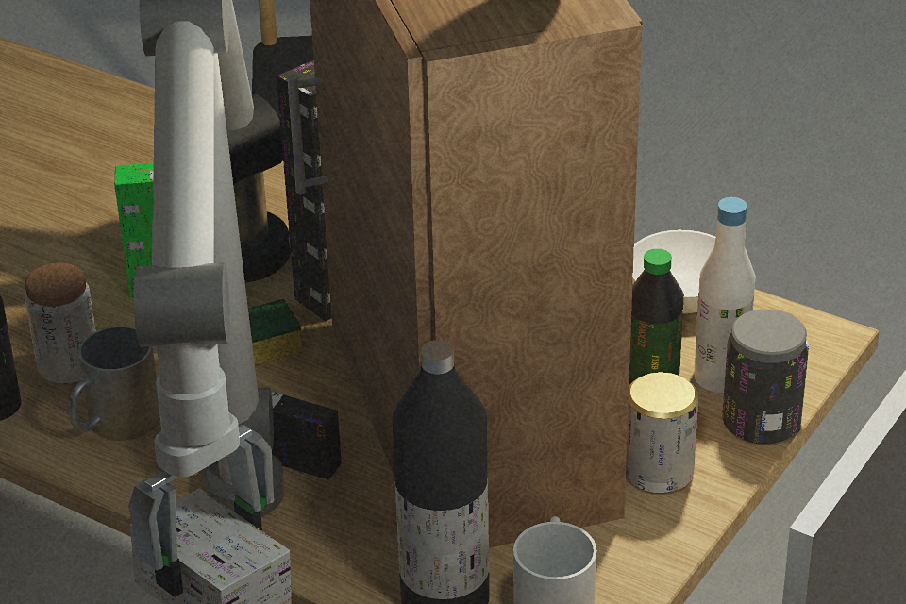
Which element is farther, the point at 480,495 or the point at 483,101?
the point at 480,495

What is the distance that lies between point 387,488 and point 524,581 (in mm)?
275

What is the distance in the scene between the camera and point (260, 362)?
2.423 m

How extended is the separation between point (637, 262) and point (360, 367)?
0.384 meters

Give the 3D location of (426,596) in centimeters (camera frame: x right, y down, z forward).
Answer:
(-2.6, 28.5, 206.5)

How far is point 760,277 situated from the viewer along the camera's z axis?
13.067 feet

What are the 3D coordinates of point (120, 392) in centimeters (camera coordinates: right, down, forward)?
(-35.6, 9.6, 228.3)

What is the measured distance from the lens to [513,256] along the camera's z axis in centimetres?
196.6

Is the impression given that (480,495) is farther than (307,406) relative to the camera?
No

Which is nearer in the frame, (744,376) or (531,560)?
(531,560)

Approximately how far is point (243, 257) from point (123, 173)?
0.180 metres

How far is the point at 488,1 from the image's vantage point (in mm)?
1902

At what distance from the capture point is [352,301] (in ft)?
7.572

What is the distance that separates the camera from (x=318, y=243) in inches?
95.36

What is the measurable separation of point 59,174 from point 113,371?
0.562m

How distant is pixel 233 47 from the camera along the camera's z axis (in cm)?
242.3

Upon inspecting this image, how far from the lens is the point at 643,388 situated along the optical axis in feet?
7.226
